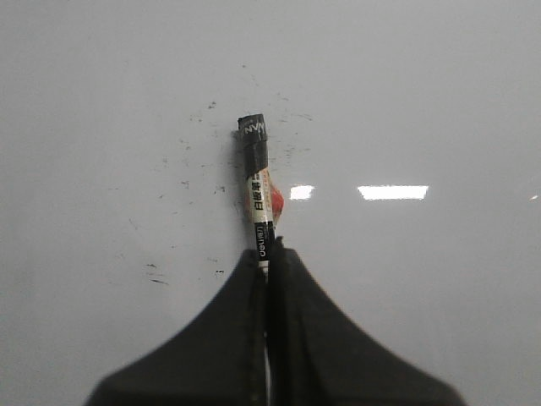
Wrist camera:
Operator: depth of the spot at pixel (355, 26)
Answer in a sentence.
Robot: The spot at pixel (355, 26) lies at roughly 13.6 in from the camera.
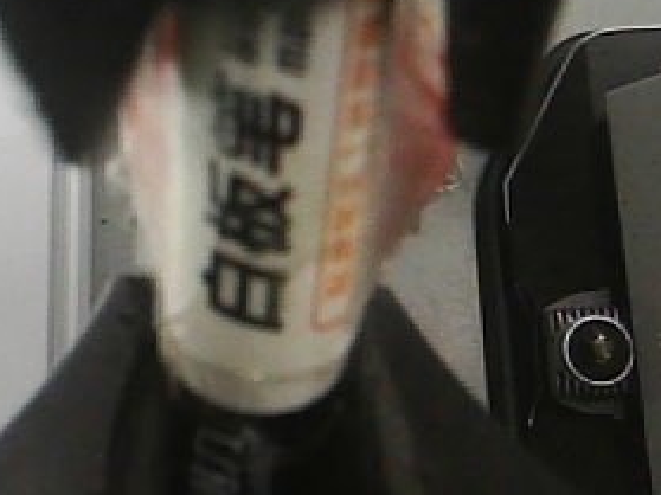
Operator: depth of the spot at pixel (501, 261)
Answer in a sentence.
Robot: The spot at pixel (501, 261) lies at roughly 42.4 in from the camera.
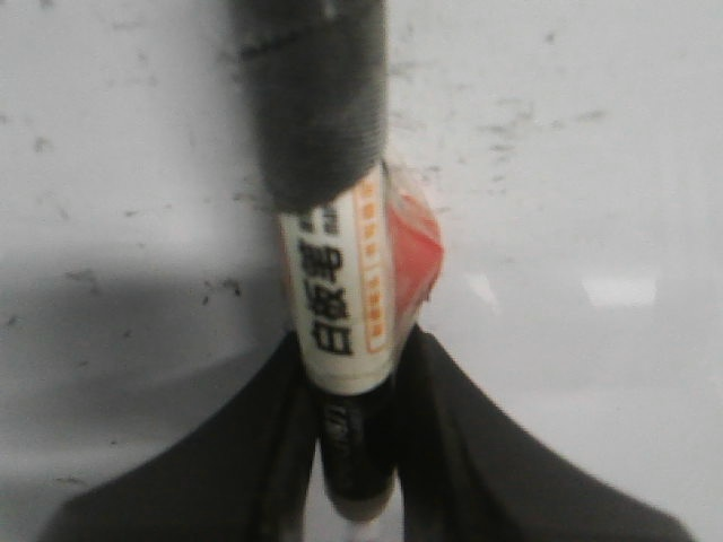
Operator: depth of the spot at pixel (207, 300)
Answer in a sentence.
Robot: The spot at pixel (207, 300) lies at roughly 4.6 in from the camera.
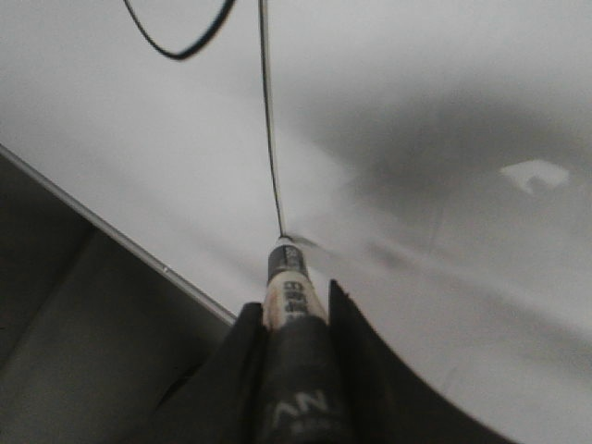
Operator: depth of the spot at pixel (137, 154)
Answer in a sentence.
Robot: The spot at pixel (137, 154) lies at roughly 10.3 in from the camera.
